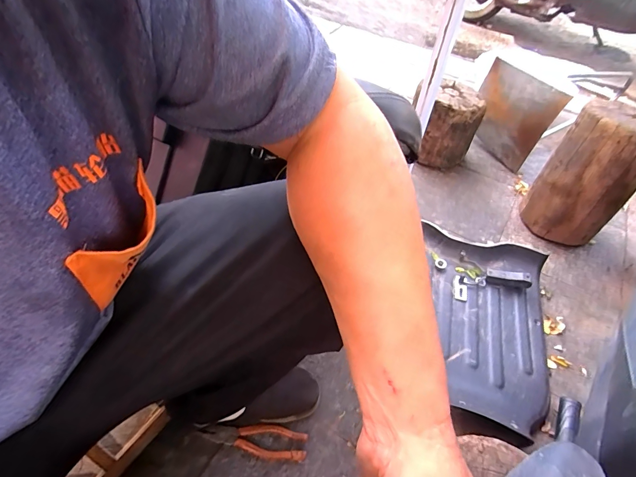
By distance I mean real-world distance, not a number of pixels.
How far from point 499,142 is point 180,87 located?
1202 mm

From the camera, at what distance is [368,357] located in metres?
0.24

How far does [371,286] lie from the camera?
23.4cm

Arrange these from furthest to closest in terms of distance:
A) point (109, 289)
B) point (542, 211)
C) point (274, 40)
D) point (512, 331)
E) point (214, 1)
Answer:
point (542, 211), point (512, 331), point (109, 289), point (274, 40), point (214, 1)

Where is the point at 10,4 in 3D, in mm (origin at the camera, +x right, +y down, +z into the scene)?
(-132, -101, 150)

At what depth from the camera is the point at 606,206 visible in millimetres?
850

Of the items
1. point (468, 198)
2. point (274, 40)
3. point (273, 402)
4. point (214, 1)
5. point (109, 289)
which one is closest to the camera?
point (214, 1)

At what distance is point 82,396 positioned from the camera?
277 millimetres

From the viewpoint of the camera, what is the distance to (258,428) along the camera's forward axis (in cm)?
59.8

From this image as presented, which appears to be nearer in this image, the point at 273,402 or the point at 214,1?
the point at 214,1

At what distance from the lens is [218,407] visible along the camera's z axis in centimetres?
50.0

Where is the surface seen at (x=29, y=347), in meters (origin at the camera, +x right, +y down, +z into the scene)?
(-0.200, 0.076, 0.234)

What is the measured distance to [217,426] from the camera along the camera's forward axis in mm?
593

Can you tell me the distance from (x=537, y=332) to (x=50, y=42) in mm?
907

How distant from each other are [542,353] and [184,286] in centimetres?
76.9

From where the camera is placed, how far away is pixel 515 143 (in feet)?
3.70

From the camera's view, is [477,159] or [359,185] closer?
[359,185]

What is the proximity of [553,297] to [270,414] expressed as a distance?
73.0 cm

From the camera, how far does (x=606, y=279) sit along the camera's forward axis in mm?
894

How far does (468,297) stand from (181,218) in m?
0.66

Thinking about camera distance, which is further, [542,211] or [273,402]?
[542,211]

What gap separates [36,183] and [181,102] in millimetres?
96

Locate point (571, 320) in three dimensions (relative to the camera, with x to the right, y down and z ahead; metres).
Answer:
(0.601, 0.196, 0.804)
